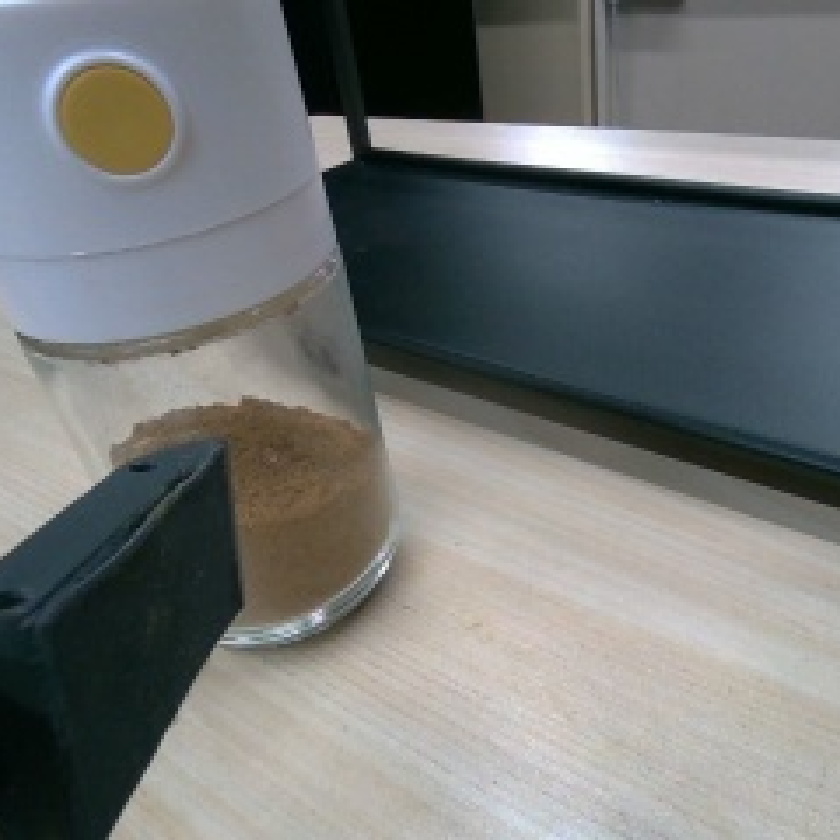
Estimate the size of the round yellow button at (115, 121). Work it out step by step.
True size ≈ 1.5 cm
Edges: (115, 64), (115, 173)
Size in pixels = 173 − 64 = 109 px
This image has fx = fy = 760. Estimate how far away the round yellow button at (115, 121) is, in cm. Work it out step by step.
Depth = focal length × true size ÷ size in pixels = 760 × 1.5 ÷ 109 = 10.5 cm
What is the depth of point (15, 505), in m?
0.239
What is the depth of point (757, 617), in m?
0.169
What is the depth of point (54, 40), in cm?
10.5
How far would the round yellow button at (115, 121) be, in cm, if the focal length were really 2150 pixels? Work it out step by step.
Depth = focal length × true size ÷ size in pixels = 2150 × 1.5 ÷ 109 = 29.6 cm
